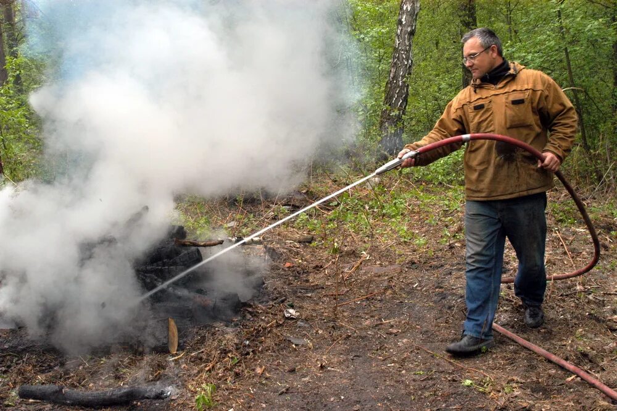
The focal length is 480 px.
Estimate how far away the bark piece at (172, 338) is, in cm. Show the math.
Opposite edges: (172, 318), (172, 354)
Physical size ≈ 26.4 cm
Size in pixels = 354 - 318 = 36 px
Depth = focal length · physical size / size in pixels = 480 · 26.4 / 36 = 352.0 cm
